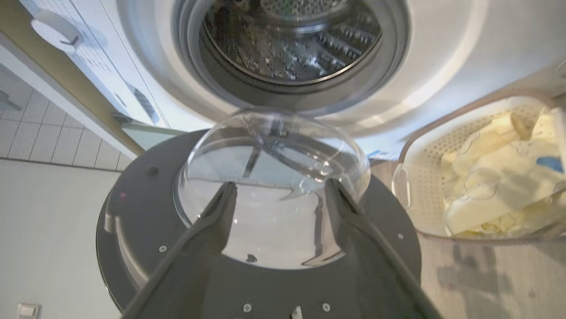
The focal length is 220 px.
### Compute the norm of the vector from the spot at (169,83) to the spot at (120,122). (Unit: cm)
29 cm

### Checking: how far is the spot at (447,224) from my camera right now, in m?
0.39 m

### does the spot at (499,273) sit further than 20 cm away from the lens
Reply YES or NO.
YES

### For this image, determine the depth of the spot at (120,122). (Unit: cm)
57 cm

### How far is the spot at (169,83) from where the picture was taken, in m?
0.39 m

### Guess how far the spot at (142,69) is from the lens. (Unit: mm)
368 mm

